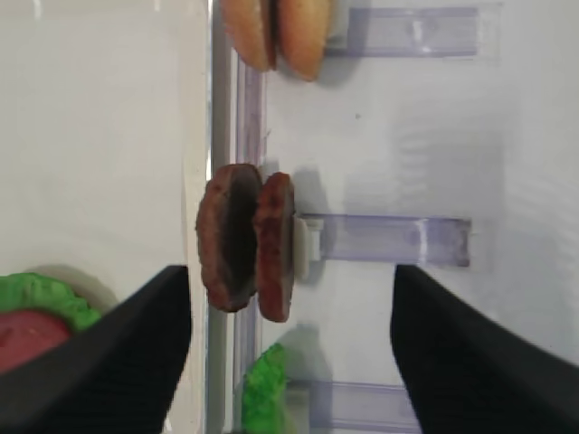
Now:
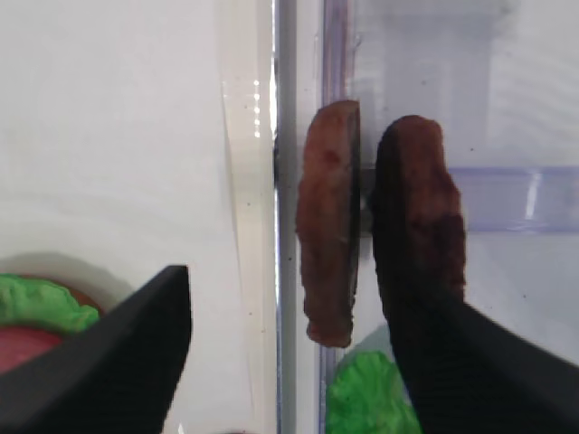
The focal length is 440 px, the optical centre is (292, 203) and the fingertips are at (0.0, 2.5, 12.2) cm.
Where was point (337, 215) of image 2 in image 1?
[215, 218]
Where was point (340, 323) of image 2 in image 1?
[222, 287]
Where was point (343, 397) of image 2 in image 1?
[257, 385]
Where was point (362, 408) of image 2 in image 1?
[270, 394]
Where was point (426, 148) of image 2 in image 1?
[272, 186]
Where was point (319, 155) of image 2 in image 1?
[211, 187]
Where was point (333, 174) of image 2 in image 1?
[216, 196]
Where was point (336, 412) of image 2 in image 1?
[251, 397]
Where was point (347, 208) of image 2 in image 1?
[224, 216]
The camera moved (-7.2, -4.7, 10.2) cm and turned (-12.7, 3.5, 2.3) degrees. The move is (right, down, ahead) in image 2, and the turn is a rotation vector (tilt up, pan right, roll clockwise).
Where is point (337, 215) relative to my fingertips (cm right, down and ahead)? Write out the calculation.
Same point in image 1: (215, 218)
Lens distortion: small
Without the rotation = (215, 218) rotated by (12.7, -3.5, -2.3) degrees = (184, 123)
Shift in x = 184 - 337 = -153 px
Pixels from centre = 184 - 292 = -108 px
Depth = (focal length × move right - pixels from centre × move ahead) / shift = (440 × (-7.2) - (-108) × 10.2) / (-153) = (-3168 - (-1101.6)) / (-153) = -2066.4 / (-153) = 13.5 cm
Right of the camera = (x - centre x) × depth / focal length = (337 - 292) × 13.5 / 440 = 1.4 cm
Down from the camera = (y - centre y) × depth / focal length = (215 - 203) × 13.5 / 440 = 0.4 cm
From the fingertips = (right, down, depth) - fingertips = (1.4, 0.4, 13.5) - (0.0, 2.5, 12.2) = (1.4, -2.1, 1.3) cm
If I closed now, would that point be between the fingertips? no
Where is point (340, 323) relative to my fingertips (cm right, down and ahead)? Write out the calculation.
Same point in image 1: (222, 287)
Lens distortion: small
Without the rotation = (222, 287) rotated by (12.7, -3.5, -2.3) degrees = (197, 192)
Shift in x = 197 - 340 = -143 px
Pixels from centre = 197 - 292 = -95 px
Depth = (focal length × move right - pixels from centre × move ahead) / shift = (440 × (-7.2) - (-95) × 10.2) / (-143) = (-3168 - (-969)) / (-143) = -2199 / (-143) = 15.4 cm
Right of the camera = (x - centre x) × depth / focal length = (340 - 292) × 15.4 / 440 = 1.7 cm
Down from the camera = (y - centre y) × depth / focal length = (323 - 203) × 15.4 / 440 = 4.2 cm
From the fingertips = (right, down, depth) - fingertips = (1.7, 4.2, 15.4) - (0.0, 2.5, 12.2) = (1.7, 1.7, 3.2) cm
If I closed now, would that point be between the fingertips? no
